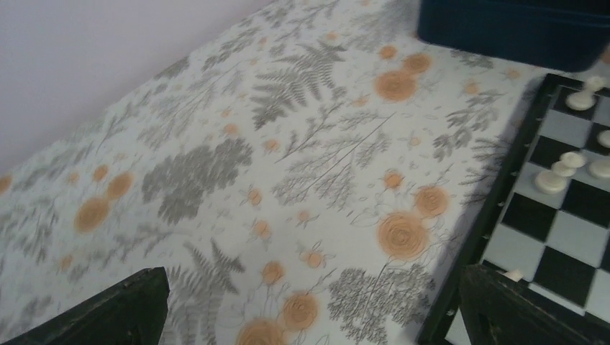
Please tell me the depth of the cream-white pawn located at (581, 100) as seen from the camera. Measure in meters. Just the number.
0.270
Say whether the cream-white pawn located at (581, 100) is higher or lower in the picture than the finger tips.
Higher.
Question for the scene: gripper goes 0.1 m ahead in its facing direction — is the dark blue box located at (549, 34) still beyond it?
Yes.
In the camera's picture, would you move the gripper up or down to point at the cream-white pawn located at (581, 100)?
up
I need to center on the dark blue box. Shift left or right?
right
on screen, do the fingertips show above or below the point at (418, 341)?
Above.
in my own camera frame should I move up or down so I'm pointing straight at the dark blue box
up
